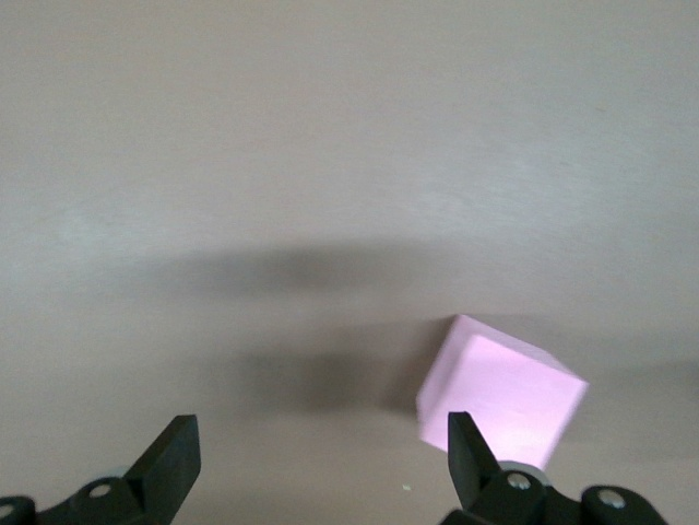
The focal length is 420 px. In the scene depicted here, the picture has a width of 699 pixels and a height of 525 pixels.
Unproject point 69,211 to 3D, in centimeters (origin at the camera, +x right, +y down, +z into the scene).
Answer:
(-20.0, -3.7, 29.6)

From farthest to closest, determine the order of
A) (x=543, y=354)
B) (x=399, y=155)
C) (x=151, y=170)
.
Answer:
(x=151, y=170) > (x=399, y=155) > (x=543, y=354)

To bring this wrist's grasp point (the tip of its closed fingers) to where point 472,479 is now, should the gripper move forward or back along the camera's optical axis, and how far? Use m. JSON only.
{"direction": "back", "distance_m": 0.045}

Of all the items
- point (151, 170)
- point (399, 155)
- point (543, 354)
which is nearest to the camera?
point (543, 354)

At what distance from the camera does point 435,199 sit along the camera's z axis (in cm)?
26.4

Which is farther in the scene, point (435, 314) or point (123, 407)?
point (123, 407)

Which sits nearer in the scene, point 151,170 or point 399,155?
point 399,155

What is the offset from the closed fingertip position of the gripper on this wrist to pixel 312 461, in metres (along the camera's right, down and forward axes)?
(-0.016, 0.074, 0.122)

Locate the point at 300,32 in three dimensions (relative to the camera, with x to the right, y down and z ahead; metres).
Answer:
(-0.032, -0.147, 0.267)

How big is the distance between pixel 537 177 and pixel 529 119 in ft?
0.115

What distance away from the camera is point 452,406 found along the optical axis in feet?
0.701

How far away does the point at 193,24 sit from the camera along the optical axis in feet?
0.904

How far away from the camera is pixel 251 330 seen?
11.22 inches

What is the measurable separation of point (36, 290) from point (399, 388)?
0.881 feet

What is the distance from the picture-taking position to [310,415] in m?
0.284

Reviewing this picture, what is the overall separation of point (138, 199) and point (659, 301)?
0.340 meters

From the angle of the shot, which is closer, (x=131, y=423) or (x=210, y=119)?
(x=210, y=119)

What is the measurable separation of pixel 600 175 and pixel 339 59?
6.86 inches

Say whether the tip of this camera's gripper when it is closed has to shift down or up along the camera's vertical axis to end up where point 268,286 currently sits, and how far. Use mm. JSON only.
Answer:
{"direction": "up", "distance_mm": 45}

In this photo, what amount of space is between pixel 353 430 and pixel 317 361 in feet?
0.170

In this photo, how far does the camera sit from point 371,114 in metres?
0.265

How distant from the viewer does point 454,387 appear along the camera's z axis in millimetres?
213

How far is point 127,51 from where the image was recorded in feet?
0.927

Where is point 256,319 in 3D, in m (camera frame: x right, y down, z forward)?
(-0.064, 0.037, 0.284)

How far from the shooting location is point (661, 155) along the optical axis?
24.5 cm

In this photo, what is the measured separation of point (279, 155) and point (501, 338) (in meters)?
0.177

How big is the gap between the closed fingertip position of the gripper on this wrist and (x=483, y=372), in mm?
90
